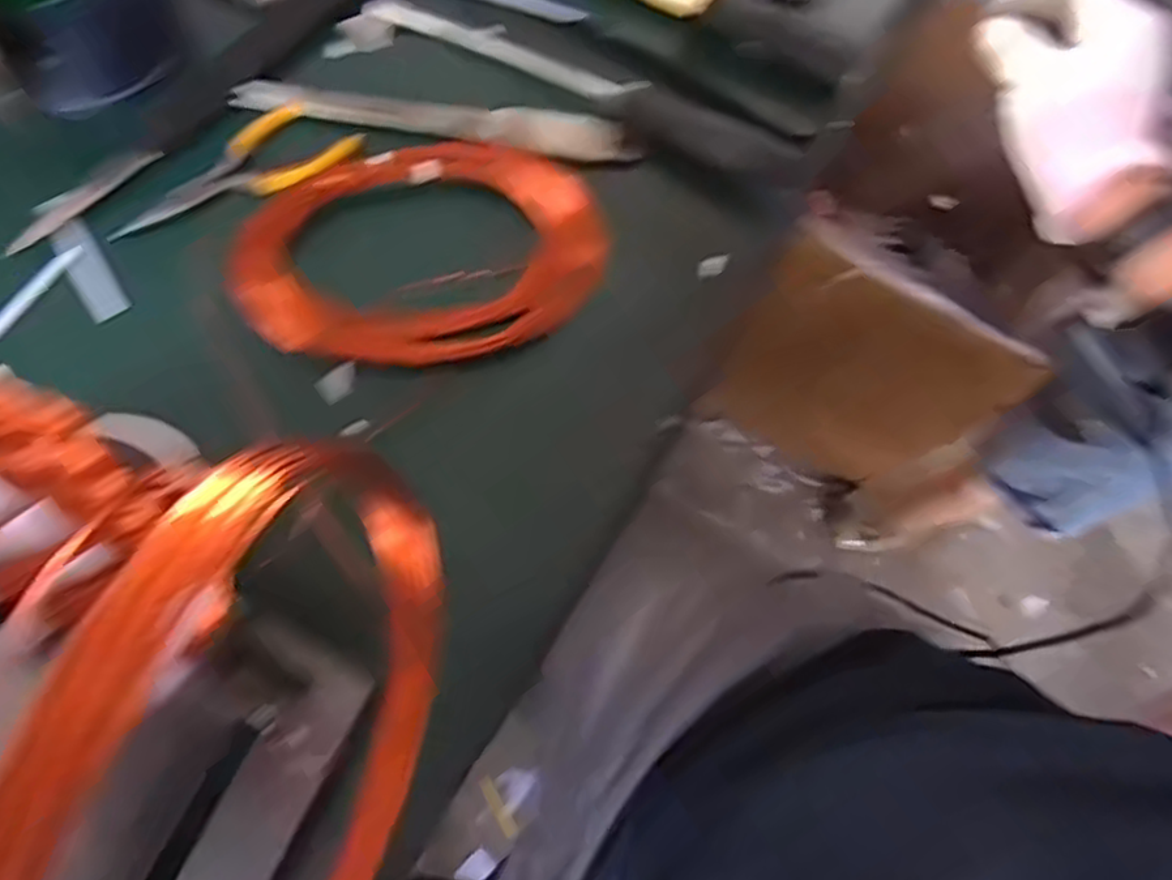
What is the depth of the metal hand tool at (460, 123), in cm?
44.8
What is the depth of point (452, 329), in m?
0.401
